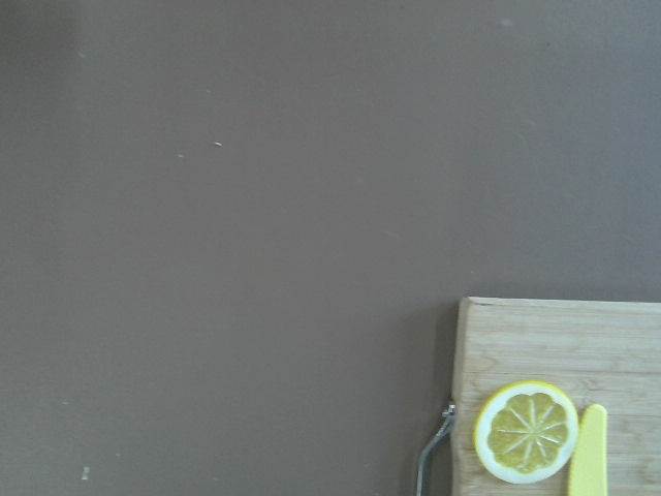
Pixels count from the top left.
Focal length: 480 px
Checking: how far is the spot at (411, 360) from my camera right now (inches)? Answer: around 10.7 in
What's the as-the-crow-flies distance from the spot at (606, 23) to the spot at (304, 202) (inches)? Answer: around 7.6 in
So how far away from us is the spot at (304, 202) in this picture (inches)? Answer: around 10.4 in
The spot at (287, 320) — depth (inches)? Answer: around 10.6 in
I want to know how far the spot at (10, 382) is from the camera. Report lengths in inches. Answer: around 10.5 in
